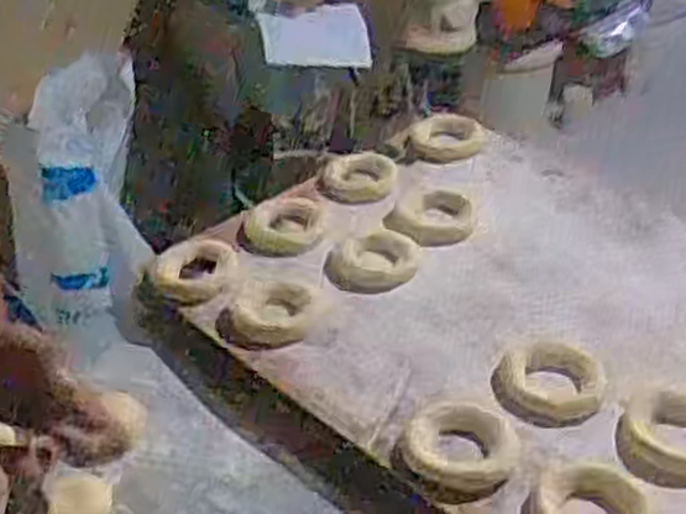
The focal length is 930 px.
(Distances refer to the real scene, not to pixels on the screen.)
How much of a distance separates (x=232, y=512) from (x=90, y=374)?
0.531ft

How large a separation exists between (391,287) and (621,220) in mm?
238

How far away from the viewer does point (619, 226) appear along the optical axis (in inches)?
33.57

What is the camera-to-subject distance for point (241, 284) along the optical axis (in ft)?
2.549

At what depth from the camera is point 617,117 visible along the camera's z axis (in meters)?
0.986

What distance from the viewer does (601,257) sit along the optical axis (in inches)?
32.23

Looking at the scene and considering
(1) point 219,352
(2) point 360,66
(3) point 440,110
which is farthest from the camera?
(3) point 440,110

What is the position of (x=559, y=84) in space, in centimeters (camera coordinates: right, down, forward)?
(22.1, -17.6, 94.6)

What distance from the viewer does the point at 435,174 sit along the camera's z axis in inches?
36.30

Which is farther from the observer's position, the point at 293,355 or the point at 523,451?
the point at 293,355

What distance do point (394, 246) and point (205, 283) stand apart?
0.169m

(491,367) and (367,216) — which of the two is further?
(367,216)

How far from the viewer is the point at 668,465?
0.638 metres

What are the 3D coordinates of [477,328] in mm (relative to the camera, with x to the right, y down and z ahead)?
(110, 58, 757)

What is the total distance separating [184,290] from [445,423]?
24.2 centimetres

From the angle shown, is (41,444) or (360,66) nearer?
(41,444)

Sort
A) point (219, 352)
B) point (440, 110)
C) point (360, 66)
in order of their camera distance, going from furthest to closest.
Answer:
point (440, 110) > point (360, 66) > point (219, 352)

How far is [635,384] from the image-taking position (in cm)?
70.2

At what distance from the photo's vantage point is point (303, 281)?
2.574 feet

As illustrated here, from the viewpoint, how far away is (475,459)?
0.638m

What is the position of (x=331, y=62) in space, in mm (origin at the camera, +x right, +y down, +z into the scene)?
(-10, -176, 846)

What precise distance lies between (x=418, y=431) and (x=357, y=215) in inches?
10.50

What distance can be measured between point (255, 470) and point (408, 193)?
1.088 feet
